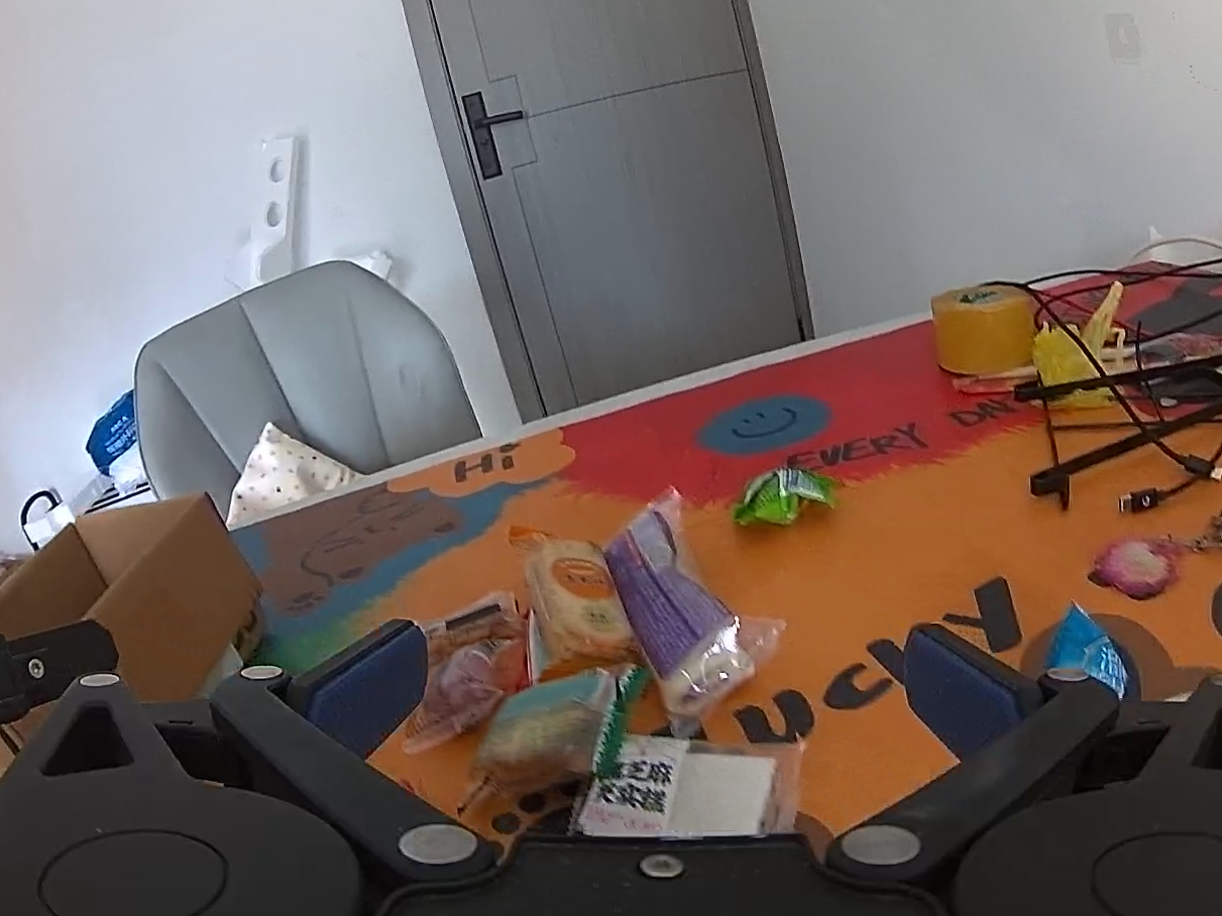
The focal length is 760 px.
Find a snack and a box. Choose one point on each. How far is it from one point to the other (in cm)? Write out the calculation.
Snack: pixel (580, 616), depth ≈ 31.5 cm
Box: pixel (160, 571), depth ≈ 32.6 cm
Gap across the image ≈ 22.6 cm
Depth gap = 32.6 − 31.5 = 1.1 cm
Total distance = √(gap across the image² + depth gap²) = √(22.6² + 1.1²) = 22.6 cm
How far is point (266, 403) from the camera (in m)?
0.930
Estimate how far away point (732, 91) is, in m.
1.827
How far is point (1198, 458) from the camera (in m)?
0.339
